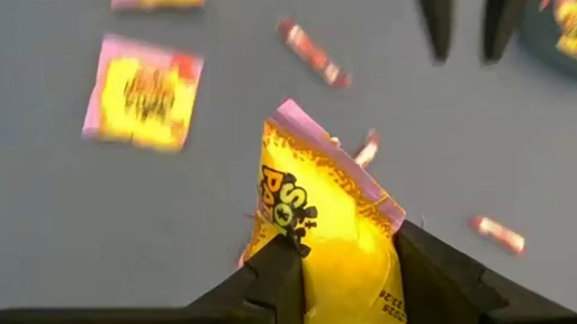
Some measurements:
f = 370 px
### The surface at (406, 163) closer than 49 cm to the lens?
Yes.

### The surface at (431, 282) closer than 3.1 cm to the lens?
No.

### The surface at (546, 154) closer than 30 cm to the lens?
No.

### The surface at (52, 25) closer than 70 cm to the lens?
Yes.

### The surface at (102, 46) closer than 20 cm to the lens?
No.

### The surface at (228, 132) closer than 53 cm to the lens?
Yes.

